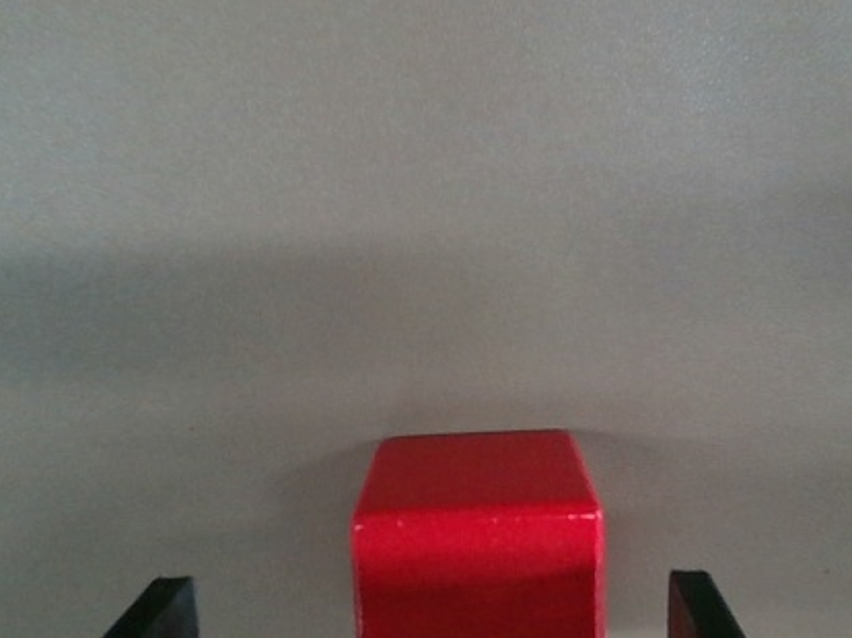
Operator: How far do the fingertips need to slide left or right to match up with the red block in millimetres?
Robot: Right 8 mm
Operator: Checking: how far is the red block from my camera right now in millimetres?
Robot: 155 mm
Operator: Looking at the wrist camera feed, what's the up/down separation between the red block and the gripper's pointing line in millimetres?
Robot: Up 17 mm
